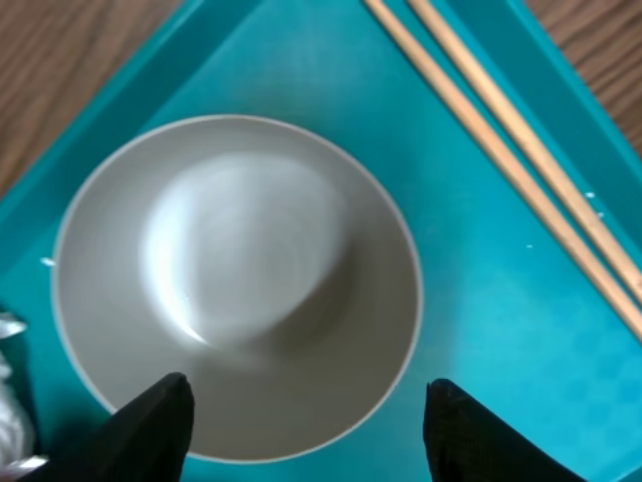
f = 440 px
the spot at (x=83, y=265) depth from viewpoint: 14.5 cm
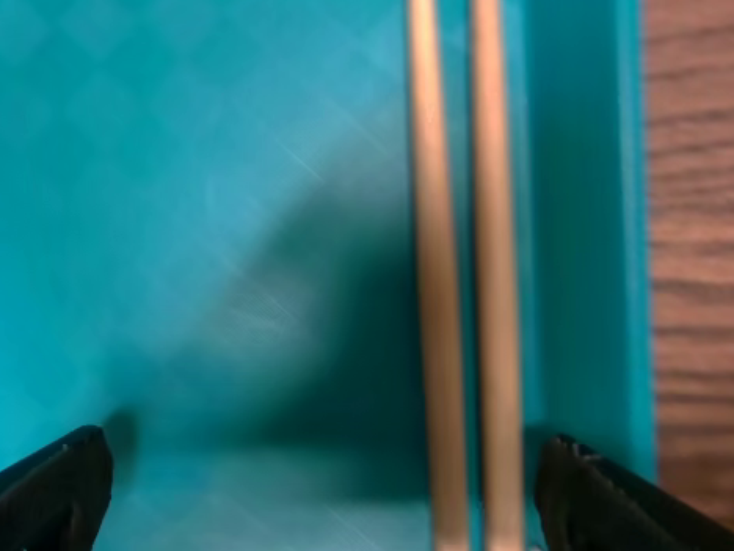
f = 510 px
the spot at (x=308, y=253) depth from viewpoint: 10.5 cm
